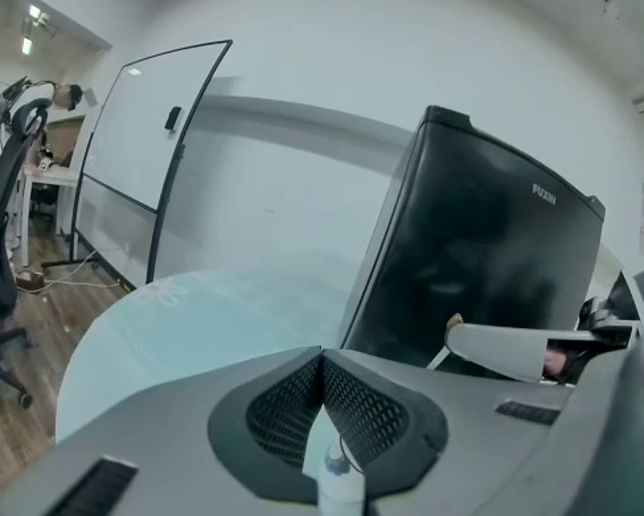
Question: Let me know the depth of point (278, 179). Answer in millimetres.
Answer: Point (278, 179) sits about 916 millimetres away.

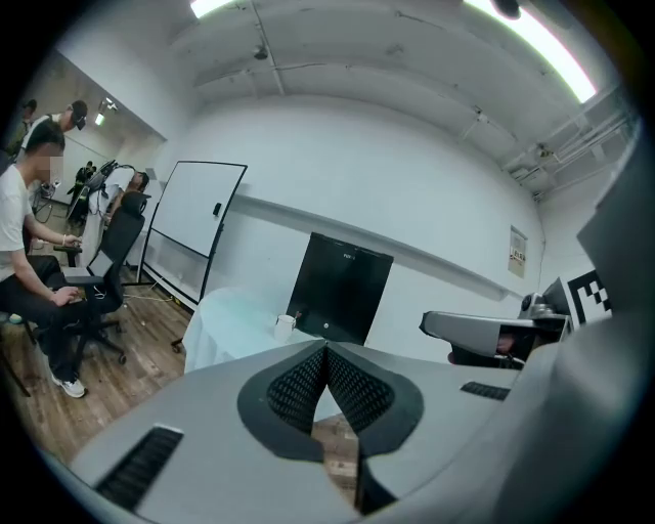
Question: Let me know the depth of point (313, 287). Answer in millimetres.
Answer: Point (313, 287) sits about 694 millimetres away.

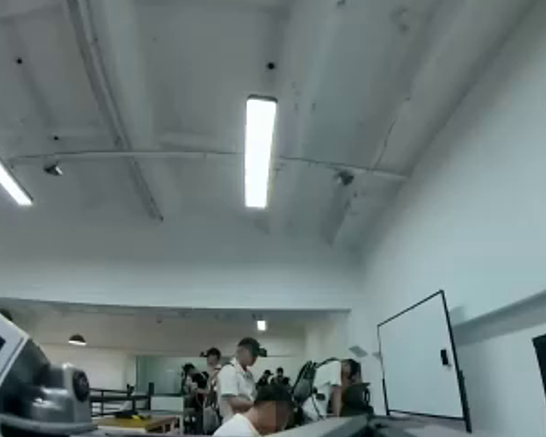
Question: Let me know the depth of point (438, 182). Answer in millimetres.
Answer: Point (438, 182) sits about 1961 millimetres away.

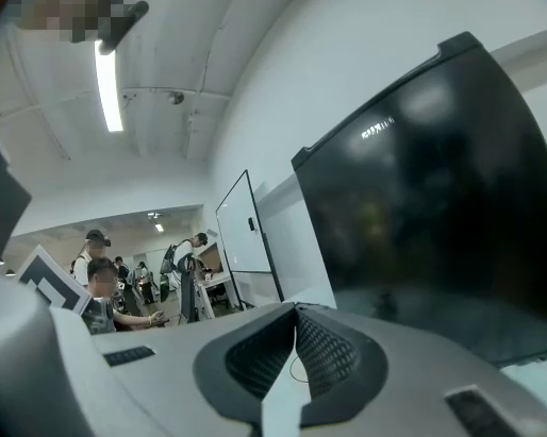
Question: Let me know the depth of point (215, 138). Answer in millimetres.
Answer: Point (215, 138) sits about 2477 millimetres away.

